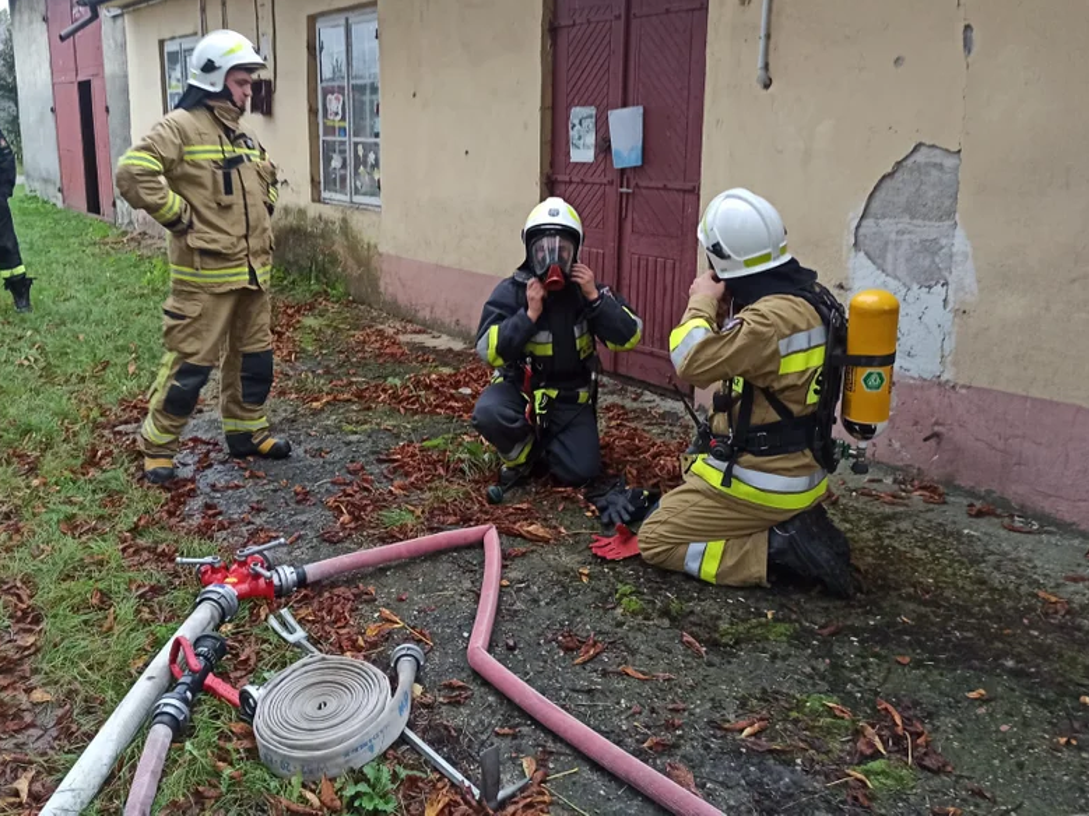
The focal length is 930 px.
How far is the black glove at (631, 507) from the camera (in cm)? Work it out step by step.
Edge pixels: (597, 514), (660, 494)
True size ≈ 29.4 cm
Size in pixels = √((660 - 597)² + (514 - 494)²) = 66 px
Depth = focal length · true size / size in pixels = 930 · 29.4 / 66 = 414.3 cm
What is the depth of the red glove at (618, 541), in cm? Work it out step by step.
Edge pixels: (589, 546), (638, 545)
True size ≈ 20.5 cm
Size in pixels = √((638 - 589)² + (546 - 545)²) = 49 px
Depth = focal length · true size / size in pixels = 930 · 20.5 / 49 = 389.1 cm
